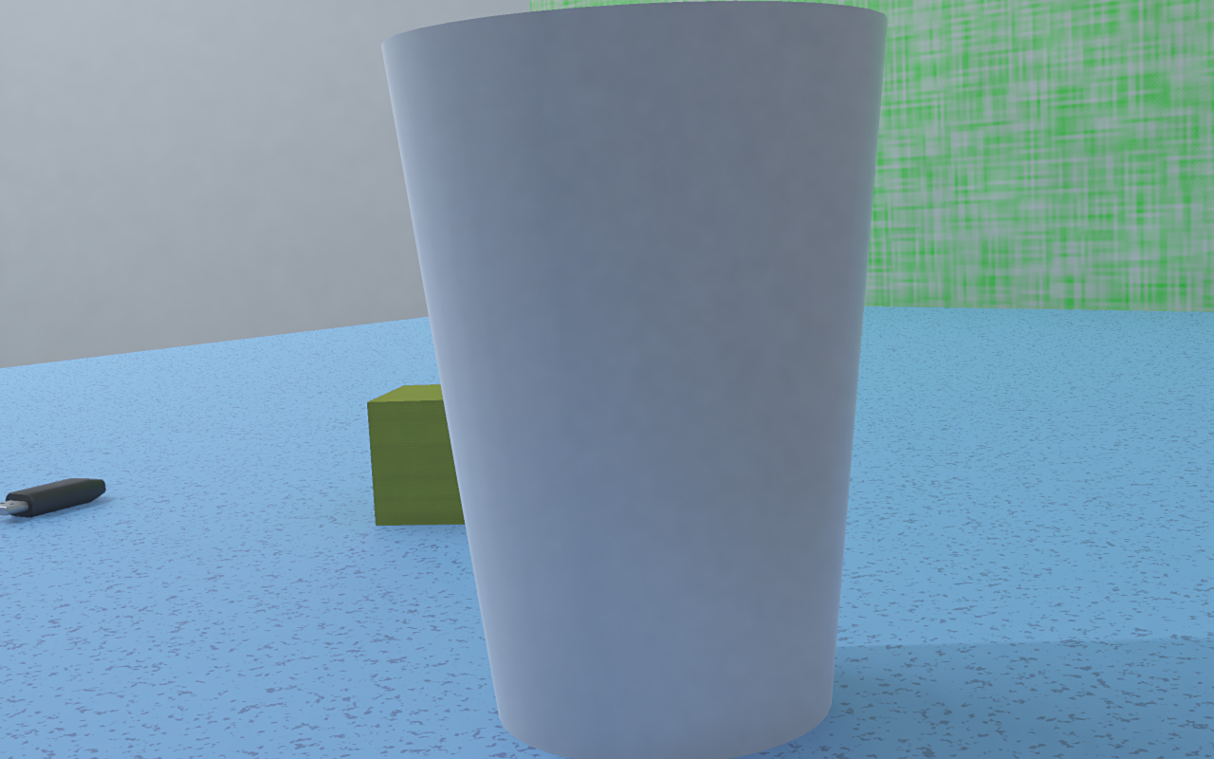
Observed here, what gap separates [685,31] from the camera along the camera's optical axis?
0.599 feet

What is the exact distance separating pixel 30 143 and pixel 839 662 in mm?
2879

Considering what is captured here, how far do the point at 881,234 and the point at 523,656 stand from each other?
30.51 inches

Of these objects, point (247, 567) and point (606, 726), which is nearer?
point (606, 726)

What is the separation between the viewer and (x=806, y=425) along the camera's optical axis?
0.664 feet

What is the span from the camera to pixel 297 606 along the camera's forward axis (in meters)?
0.298

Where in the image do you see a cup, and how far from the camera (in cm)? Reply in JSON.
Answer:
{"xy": [649, 352], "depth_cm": 19.2}

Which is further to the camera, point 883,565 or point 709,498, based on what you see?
point 883,565

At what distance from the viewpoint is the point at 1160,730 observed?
0.209 metres

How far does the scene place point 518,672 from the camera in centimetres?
21.3

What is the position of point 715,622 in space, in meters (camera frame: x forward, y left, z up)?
(0.201, -0.015, -0.034)

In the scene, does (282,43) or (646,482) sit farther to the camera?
(282,43)

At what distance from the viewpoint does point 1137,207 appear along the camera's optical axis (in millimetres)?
833

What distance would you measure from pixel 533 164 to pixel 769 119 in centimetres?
3.1

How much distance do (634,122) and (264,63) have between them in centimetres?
279.1

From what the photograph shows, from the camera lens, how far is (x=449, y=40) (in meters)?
0.192

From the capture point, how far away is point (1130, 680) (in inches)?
9.06

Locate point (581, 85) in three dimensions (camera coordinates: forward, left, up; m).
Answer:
(0.185, 0.003, 0.037)
